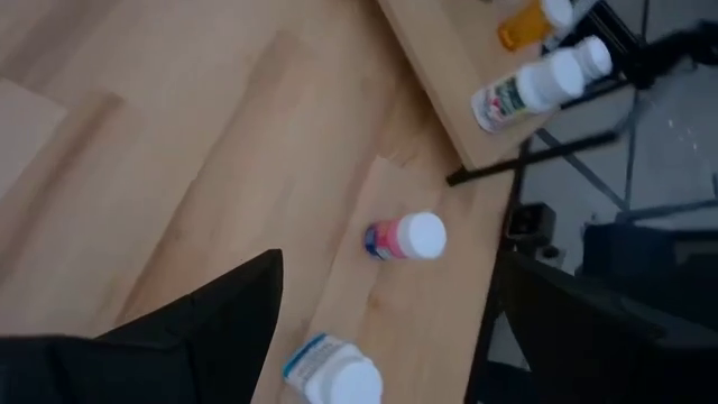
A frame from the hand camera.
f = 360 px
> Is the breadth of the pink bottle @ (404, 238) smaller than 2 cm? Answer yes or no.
No.
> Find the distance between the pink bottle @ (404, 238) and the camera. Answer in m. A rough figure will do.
0.30
